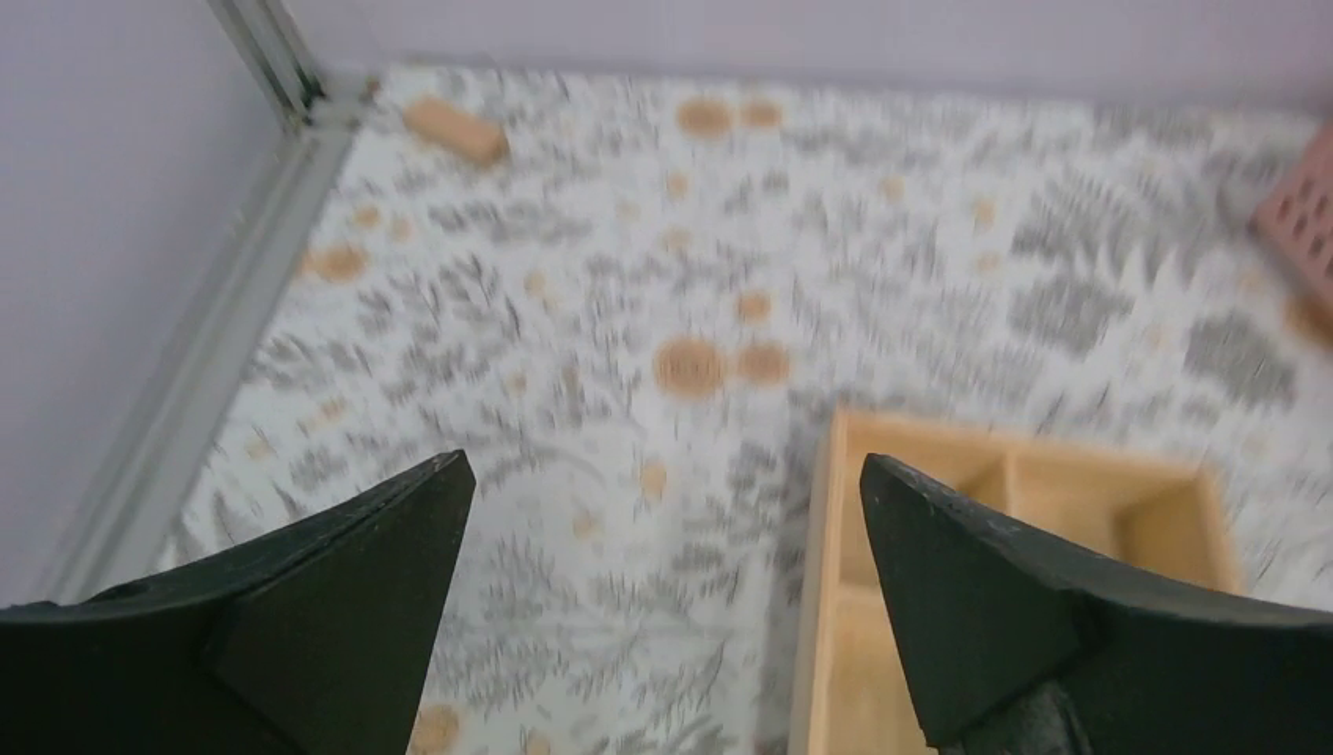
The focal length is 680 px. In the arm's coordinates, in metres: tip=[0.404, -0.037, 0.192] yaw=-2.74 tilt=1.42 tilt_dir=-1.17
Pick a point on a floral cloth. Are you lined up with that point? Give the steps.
Floral cloth: at (738, 255)
Spot straight below the gripper: (665, 636)
Gap right in the picture ≈ 0.042 m
Gap up in the picture ≈ 0.218 m
Picture right, in the arm's axes = (cos(yaw), sin(yaw)) = (cos(-2.74), sin(-2.74)) = (-0.920, -0.391)
Picture up, in the arm's axes = (-sin(yaw), cos(yaw)) = (0.391, -0.920)
Move = gap right * picture right + gap up * picture up = 0.042 * (-0.920, -0.391) + 0.218 * (0.391, -0.920) = (0.047, -0.217) m
Goal = tip + move = (0.404, -0.037) + (0.047, -0.217) = (0.451, -0.254) m
Distance to move = sqrt(0.047^2 + (-0.217)^2) = 0.222 m
Lined up (within 0.02 m)? 0.222 >= 0.02, so no
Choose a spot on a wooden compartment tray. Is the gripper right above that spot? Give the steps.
Wooden compartment tray: at (1126, 504)
Spot straight below the gripper: (665, 636)
Gap right in the picture ≈ 0.214 m
Gap up in the picture ≈ 0.053 m
Picture right, in the arm's axes = (cos(yaw), sin(yaw)) = (cos(-2.74), sin(-2.74)) = (-0.920, -0.391)
Picture up, in the arm's axes = (-sin(yaw), cos(yaw)) = (0.391, -0.920)
Move = gap right * picture right + gap up * picture up = 0.214 * (-0.920, -0.391) + 0.053 * (0.391, -0.920) = (-0.176, -0.132) m
Goal = tip + move = (0.404, -0.037) + (-0.176, -0.132) = (0.228, -0.169) m
Distance to move = sqrt((-0.176)^2 + (-0.132)^2) = 0.220 m
Lined up (within 0.02 m)? 0.220 >= 0.02, so no
